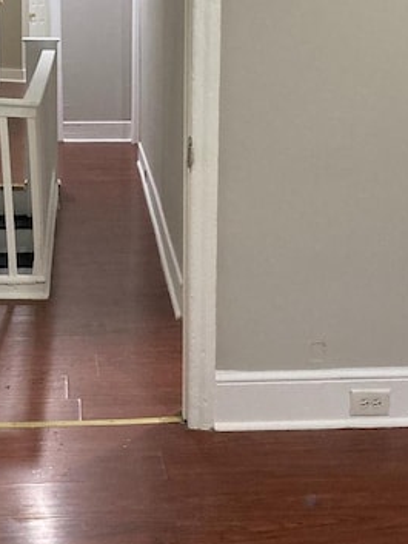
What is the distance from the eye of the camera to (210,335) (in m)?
2.85

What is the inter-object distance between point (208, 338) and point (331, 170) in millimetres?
623

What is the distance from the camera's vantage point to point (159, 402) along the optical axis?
3104 mm

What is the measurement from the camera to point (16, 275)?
159 inches

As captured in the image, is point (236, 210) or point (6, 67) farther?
point (6, 67)

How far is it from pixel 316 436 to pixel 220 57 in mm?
1181

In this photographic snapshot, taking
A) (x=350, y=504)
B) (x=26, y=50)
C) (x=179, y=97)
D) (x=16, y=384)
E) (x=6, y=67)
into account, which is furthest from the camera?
(x=6, y=67)

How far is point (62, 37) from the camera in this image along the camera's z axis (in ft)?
23.5

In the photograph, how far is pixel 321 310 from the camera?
291cm

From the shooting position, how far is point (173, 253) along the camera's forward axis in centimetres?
417

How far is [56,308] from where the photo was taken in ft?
12.8

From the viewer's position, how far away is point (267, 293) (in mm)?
2870

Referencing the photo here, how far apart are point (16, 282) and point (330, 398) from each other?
1631mm

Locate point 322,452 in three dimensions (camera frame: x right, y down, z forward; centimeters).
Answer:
(34, 52, 285)

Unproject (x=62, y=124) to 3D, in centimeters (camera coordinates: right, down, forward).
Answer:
(-115, -120, 743)

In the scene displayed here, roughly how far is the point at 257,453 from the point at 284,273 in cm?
53

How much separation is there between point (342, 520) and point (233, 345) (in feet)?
2.01

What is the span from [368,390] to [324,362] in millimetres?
162

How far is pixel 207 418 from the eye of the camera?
2.94 meters

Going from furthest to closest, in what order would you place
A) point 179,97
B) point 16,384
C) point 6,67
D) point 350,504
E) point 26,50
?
point 6,67 > point 26,50 > point 179,97 > point 16,384 > point 350,504

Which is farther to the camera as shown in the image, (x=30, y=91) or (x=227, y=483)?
(x=30, y=91)

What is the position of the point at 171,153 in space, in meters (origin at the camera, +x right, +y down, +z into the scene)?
(-0.15, -0.55, 4.27)

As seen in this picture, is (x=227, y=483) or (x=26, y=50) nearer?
(x=227, y=483)
